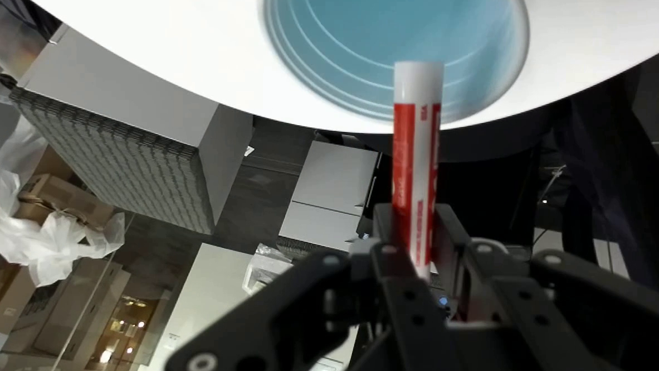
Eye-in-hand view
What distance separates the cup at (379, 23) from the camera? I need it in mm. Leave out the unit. 182
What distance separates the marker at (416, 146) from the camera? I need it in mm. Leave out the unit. 146
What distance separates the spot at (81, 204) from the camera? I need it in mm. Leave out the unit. 1974
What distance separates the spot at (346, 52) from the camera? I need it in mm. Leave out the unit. 182
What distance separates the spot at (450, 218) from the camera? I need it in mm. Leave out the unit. 150
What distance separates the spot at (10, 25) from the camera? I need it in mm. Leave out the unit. 1634
